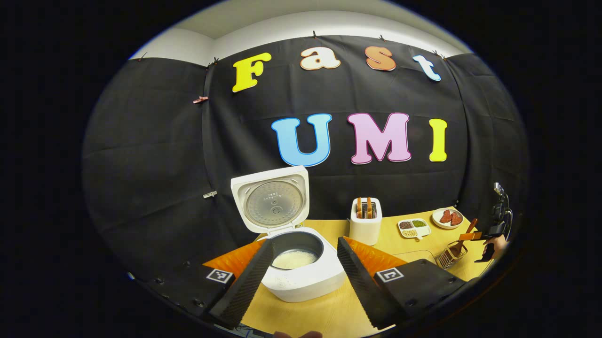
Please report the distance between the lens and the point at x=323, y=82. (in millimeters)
692
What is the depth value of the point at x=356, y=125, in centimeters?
71.6
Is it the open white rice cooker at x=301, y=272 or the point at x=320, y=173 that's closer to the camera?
open white rice cooker at x=301, y=272
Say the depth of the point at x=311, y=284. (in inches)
10.0
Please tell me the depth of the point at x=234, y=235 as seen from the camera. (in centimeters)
99.3
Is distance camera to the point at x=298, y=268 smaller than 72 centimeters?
yes
